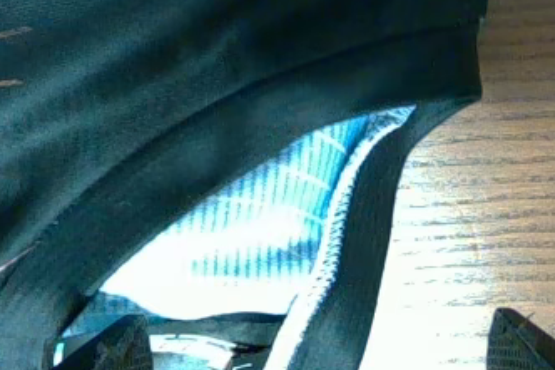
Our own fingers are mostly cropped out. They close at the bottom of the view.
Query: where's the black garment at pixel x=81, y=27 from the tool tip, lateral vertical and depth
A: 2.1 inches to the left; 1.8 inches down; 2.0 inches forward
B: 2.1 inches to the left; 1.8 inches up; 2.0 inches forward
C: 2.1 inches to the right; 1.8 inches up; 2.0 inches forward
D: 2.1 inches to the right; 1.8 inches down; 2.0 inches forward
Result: B
